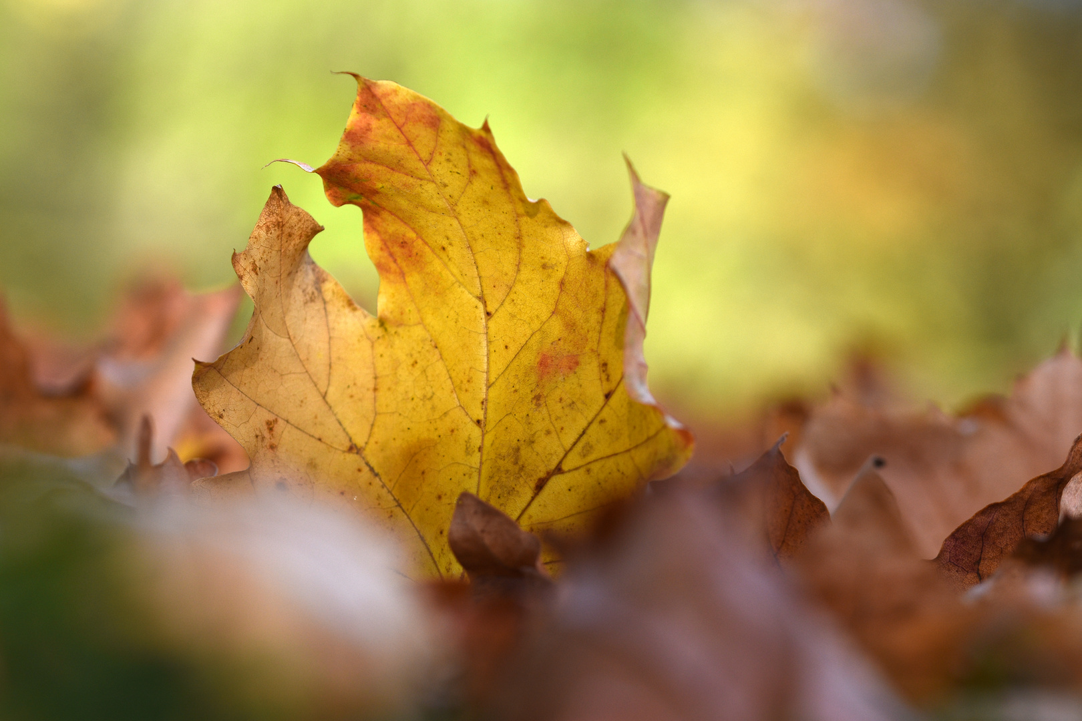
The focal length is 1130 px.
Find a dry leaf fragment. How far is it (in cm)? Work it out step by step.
Pixel: (441, 343)
Edges: (250, 239), (670, 472)
Apparent span = √((670 - 250)² + (472 - 239)²) = 480 px
Physical span ≈ 10.0 cm
Depth = focal length × physical span / apparent span = 1130 × 10.0 / 480 = 23.5 cm
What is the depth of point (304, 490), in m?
0.232
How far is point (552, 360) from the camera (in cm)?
23.7
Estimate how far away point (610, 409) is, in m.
0.228
